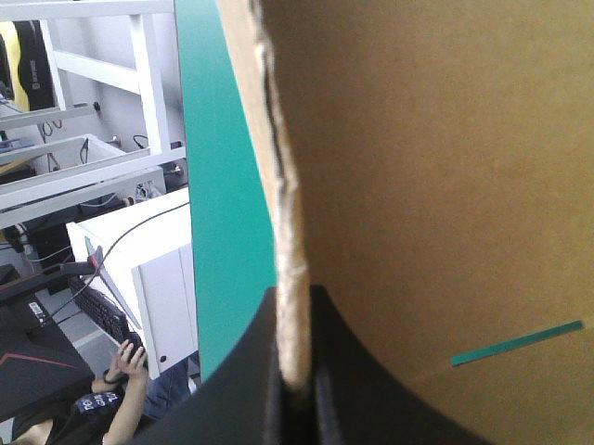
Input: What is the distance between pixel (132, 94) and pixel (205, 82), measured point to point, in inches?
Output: 74.7 inches
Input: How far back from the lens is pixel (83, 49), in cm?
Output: 223.0 centimeters
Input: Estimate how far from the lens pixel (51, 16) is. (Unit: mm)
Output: 1453 millimeters
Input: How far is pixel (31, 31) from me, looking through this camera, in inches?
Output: 93.3 inches
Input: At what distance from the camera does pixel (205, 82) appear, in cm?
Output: 39.5 centimeters
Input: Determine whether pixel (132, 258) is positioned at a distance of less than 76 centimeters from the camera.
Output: no
